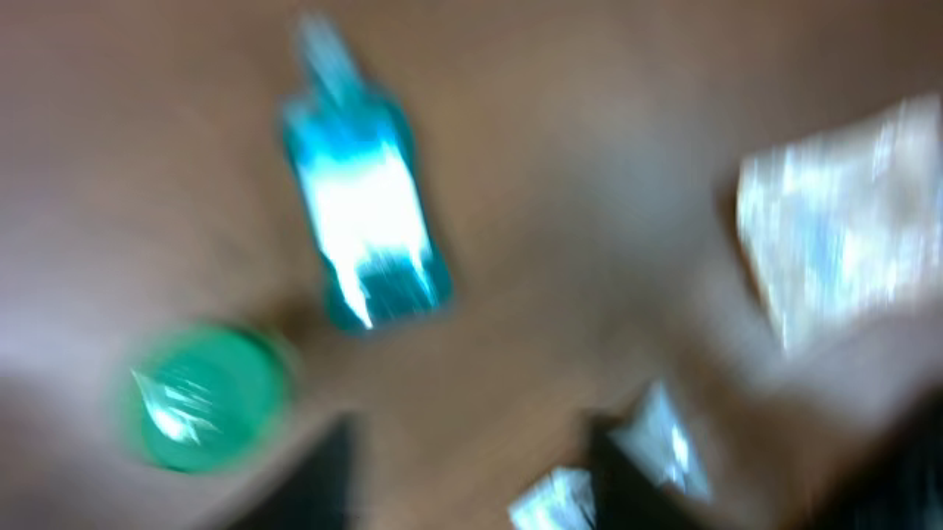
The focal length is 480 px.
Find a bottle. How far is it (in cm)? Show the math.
Position in the image: (345, 127)
Endpoints: (299, 185), (413, 154)
Apparent size = sqrt((413 - 299)**2 + (185 - 154)**2) = 118 px
Real size ~ 7.4 cm
Distance = focal length * real size / apparent size = 480 * 7.4 / 118 = 30.1 cm
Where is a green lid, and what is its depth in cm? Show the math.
Position in the image: (208, 382)
Endpoints: (204, 469), (212, 325)
Apparent size = sqrt((212 - 204)**2 + (469 - 325)**2) = 144 px
Real size ~ 6.6 cm
Distance = focal length * real size / apparent size = 480 * 6.6 / 144 = 22.0 cm
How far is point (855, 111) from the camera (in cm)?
43.4
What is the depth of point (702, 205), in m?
0.386
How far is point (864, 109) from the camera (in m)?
0.436
